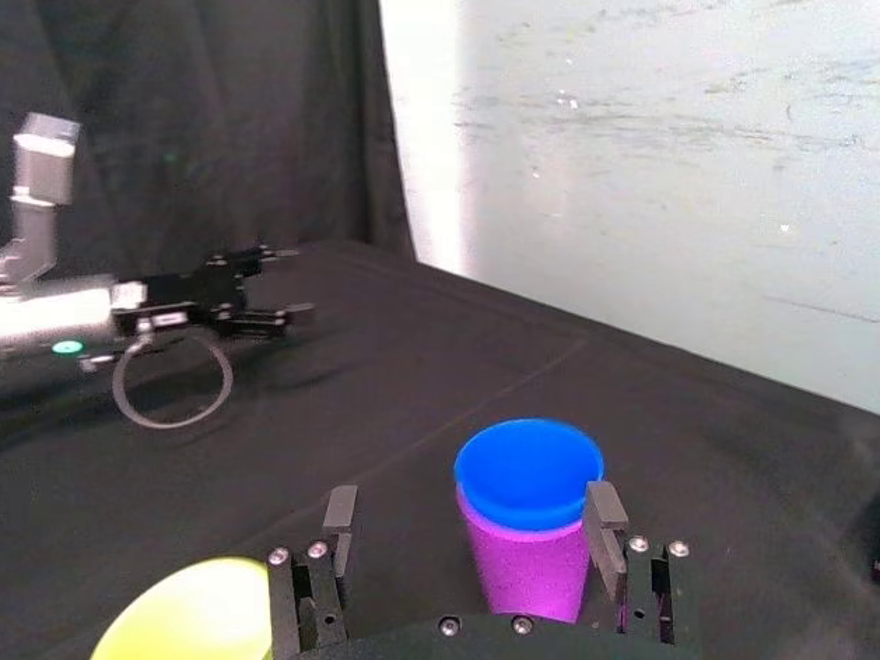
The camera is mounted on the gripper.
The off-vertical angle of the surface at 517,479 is 8°.
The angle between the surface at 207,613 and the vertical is 15°.
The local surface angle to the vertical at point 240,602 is 15°.
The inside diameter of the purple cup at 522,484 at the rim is 5.8 cm.
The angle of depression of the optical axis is 26°.
